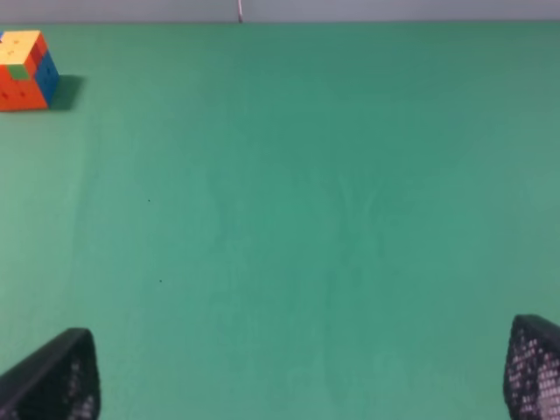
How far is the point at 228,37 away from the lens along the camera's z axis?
65.3cm

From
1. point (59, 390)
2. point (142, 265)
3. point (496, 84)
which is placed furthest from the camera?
point (496, 84)

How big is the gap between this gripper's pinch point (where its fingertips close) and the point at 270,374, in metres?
0.27

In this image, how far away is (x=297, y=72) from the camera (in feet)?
1.99

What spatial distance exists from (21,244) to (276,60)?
1.113 ft

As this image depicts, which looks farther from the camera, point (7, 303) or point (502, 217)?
point (502, 217)

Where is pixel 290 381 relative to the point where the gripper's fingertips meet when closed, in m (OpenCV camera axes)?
(0.004, 0.088, 0.250)

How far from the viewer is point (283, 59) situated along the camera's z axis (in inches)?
24.57

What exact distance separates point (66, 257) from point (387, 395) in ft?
0.90

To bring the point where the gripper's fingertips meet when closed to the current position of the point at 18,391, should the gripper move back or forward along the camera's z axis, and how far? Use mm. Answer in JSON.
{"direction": "back", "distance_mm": 26}

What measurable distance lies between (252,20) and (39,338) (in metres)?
0.46

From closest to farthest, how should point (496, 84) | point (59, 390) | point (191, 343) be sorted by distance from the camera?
point (59, 390) → point (191, 343) → point (496, 84)

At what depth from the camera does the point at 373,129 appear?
1.782 ft

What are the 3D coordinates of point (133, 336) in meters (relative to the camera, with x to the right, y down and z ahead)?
(-0.109, 0.092, 0.393)

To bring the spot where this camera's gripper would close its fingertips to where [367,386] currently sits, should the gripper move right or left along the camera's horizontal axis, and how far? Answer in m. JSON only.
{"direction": "right", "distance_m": 0.056}

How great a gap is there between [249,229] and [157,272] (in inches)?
3.34

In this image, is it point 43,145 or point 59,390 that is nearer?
point 59,390

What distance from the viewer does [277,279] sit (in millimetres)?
424

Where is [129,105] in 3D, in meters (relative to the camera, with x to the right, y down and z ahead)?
(-0.161, -0.112, 0.568)

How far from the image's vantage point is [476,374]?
1.225 feet

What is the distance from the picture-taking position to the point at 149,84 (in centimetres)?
59.2

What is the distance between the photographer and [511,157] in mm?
515

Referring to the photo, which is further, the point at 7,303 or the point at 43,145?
the point at 43,145

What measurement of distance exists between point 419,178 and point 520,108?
16.0 cm

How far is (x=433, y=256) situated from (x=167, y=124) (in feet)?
0.96

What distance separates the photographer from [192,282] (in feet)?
1.39

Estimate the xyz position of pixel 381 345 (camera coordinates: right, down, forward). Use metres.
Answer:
(0.072, 0.097, 0.387)
